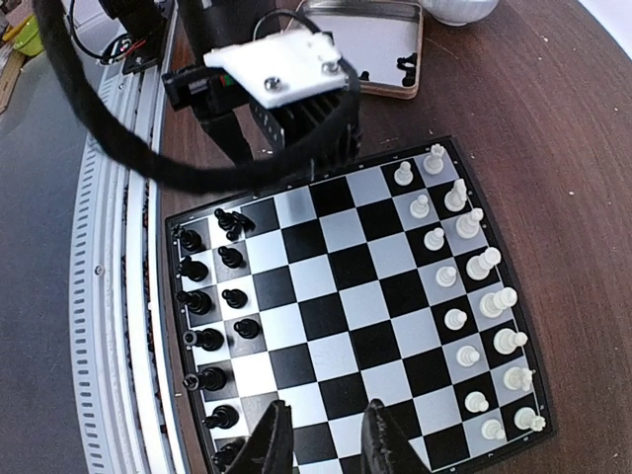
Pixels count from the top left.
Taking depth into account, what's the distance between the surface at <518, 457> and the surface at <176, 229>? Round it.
about 14 inches
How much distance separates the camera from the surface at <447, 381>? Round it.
about 9 inches
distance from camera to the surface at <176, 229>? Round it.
about 11 inches
